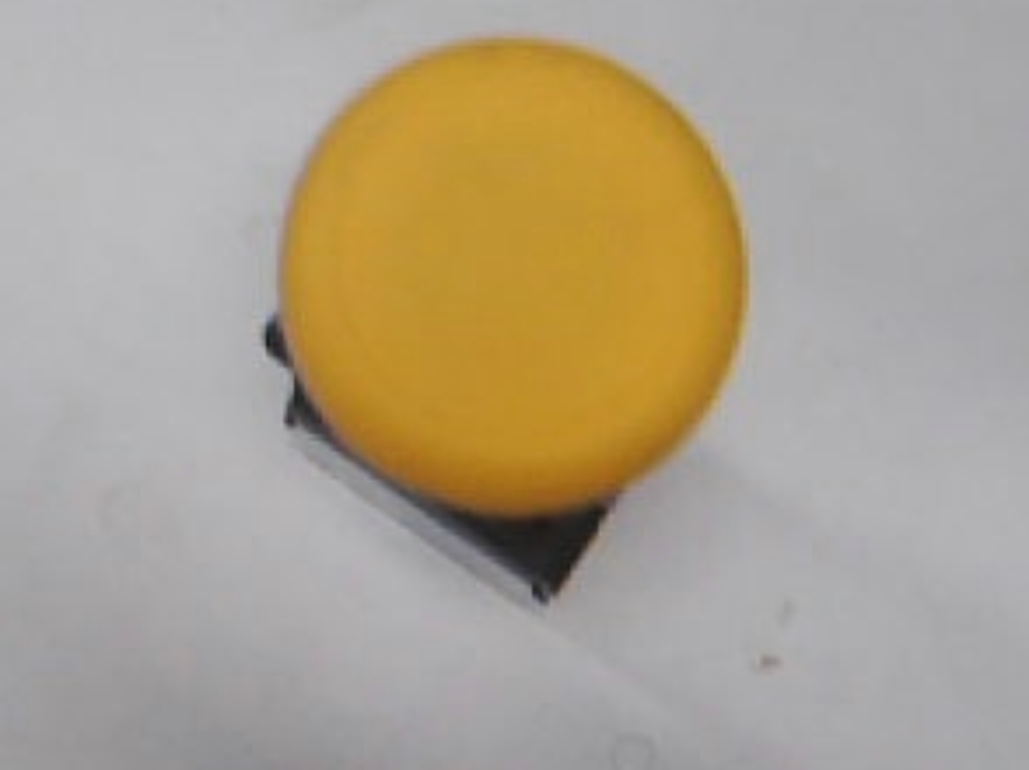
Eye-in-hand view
Quick check: width of the yellow button at (512, 243)? Answer in a sentence.
That'd be about 3.8 centimetres.
What's the z-distance of the yellow button at (512, 243) from the camera? Answer in a sentence.
That's 14.0 centimetres.
